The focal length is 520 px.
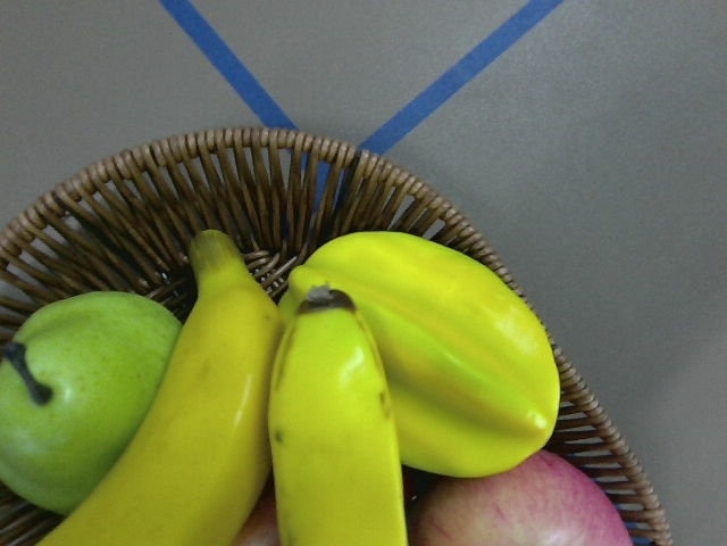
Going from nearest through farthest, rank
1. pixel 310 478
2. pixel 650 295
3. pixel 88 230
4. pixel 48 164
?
pixel 310 478, pixel 88 230, pixel 48 164, pixel 650 295

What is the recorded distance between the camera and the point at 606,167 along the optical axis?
0.824 ft

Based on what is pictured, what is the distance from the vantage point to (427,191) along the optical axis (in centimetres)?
19.9

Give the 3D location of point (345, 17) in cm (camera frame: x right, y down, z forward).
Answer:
(-0.8, -11.7, 24.3)

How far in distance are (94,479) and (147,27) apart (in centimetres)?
19.0

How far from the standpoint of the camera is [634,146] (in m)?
0.252

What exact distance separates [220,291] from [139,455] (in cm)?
5.2

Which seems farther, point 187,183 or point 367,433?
point 187,183

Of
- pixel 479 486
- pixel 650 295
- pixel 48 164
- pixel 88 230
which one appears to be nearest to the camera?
pixel 479 486

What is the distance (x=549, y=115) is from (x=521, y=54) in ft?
0.104

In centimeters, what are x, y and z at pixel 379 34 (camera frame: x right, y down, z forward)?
(0.8, -11.0, 24.4)

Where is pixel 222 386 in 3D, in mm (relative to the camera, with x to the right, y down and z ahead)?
(-37, 30, 137)

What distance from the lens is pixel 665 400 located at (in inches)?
9.95

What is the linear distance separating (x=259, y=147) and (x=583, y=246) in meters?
0.157

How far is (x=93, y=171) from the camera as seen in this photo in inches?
7.43

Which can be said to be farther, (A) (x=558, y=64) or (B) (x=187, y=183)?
(A) (x=558, y=64)

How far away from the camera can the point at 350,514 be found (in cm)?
11.5

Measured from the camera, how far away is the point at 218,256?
18.4 centimetres

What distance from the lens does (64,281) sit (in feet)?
0.677

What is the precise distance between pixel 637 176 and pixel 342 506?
0.711ft

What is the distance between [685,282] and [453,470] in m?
0.169

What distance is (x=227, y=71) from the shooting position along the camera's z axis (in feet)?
0.781

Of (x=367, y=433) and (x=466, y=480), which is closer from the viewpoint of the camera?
(x=367, y=433)
